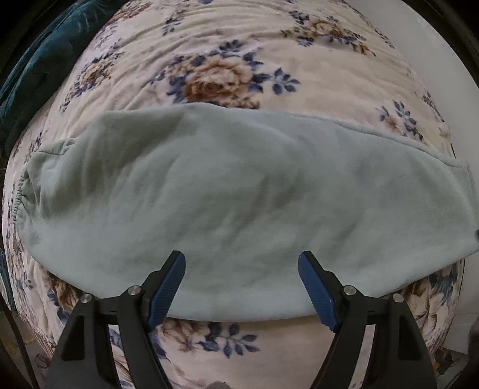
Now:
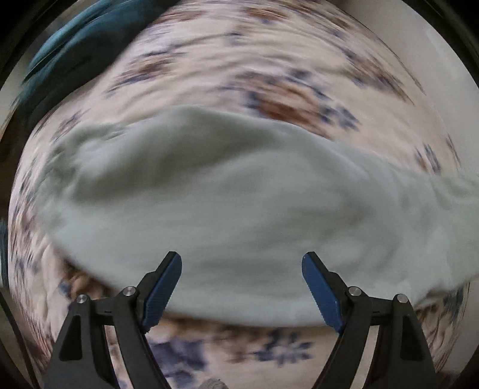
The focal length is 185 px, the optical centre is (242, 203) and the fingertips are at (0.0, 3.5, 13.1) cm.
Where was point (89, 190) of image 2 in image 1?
[51, 206]
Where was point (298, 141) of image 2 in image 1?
[209, 121]
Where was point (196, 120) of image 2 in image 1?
[110, 125]
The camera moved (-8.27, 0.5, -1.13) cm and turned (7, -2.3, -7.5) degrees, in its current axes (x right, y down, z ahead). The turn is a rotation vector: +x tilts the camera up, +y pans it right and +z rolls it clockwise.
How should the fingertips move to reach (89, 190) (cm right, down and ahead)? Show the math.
Same point in image 1: (51, 206)
Lens distortion: too large to triangulate
Depth by eye ~ 20.7 cm
Right of the camera ~ -22.9 cm
Down from the camera ~ -2.1 cm
Offset = (right, down, depth) - fingertips = (-22.9, -2.1, 20.7) - (0.0, 3.5, 13.1) = (-22.9, -5.6, 7.6) cm
Would closing now pinch that exact spot? no
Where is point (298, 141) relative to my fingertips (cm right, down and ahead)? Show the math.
Same point in image 1: (209, 121)
Lens distortion: too large to triangulate
Depth by eye ~ 20.4 cm
Right of the camera ~ 6.6 cm
Down from the camera ~ -7.4 cm
Offset = (right, down, depth) - fingertips = (6.6, -7.4, 20.4) - (0.0, 3.5, 13.1) = (6.6, -10.9, 7.3) cm
Would closing now pinch that exact spot? no
